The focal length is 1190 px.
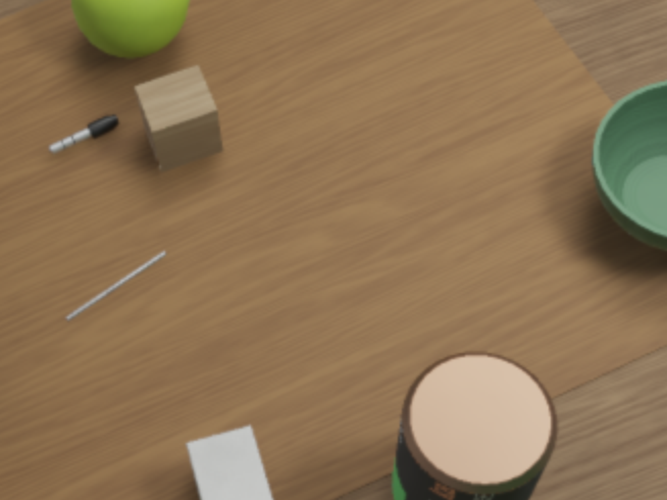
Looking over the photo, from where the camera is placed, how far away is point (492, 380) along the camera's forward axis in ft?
1.949

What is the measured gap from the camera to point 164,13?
784 millimetres

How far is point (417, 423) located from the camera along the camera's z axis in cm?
58.3

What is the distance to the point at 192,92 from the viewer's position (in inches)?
29.85

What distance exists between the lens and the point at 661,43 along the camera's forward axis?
2.736ft

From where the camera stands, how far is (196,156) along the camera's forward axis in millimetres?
785

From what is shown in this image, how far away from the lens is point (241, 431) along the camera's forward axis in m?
0.653

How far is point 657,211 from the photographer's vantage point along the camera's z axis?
0.764 m
